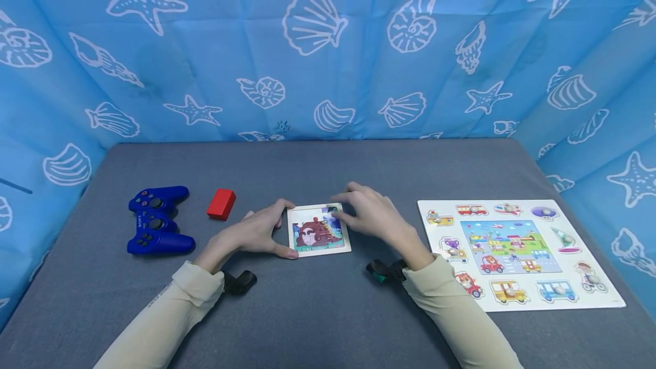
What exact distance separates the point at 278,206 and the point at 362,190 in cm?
15.6

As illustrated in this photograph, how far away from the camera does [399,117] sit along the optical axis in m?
0.541

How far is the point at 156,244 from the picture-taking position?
400 millimetres

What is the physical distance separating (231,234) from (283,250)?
0.096 m

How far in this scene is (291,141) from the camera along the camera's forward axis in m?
0.609

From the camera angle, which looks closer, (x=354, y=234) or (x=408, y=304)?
(x=408, y=304)

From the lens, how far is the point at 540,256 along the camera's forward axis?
43.7 centimetres

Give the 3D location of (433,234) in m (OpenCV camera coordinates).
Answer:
(0.207, 0.107, 0.460)

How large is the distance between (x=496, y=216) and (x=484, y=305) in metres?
0.192

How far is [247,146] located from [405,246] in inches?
17.33

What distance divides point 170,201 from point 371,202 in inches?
14.39

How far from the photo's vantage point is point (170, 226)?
16.72 inches

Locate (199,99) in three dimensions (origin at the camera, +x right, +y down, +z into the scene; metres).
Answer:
(-0.246, -0.183, 0.480)

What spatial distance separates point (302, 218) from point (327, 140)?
0.795 ft

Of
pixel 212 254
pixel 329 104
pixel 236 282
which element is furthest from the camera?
pixel 329 104

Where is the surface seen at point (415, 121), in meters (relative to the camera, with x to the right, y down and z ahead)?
(0.209, -0.158, 0.554)

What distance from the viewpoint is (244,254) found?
16.98 inches

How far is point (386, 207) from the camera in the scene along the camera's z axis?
0.371 metres

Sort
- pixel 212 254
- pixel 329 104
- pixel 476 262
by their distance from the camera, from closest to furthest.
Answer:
pixel 212 254 → pixel 476 262 → pixel 329 104

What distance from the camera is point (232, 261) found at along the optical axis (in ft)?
1.374

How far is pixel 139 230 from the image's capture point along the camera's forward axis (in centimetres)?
41.3

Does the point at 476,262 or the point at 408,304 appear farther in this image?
the point at 476,262
